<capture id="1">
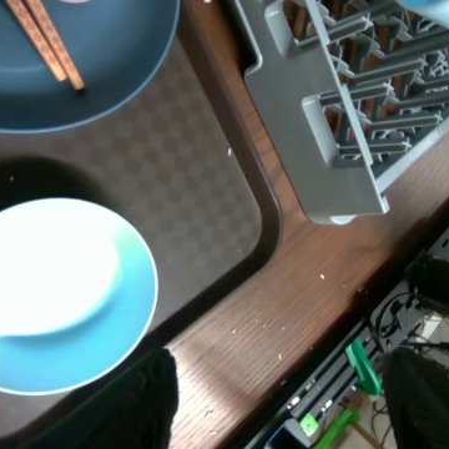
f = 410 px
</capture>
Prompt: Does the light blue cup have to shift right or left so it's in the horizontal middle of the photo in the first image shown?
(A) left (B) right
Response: (B) right

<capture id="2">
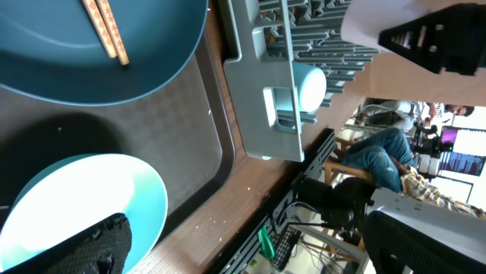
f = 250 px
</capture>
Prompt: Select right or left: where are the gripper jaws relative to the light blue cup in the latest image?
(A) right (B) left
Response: (A) right

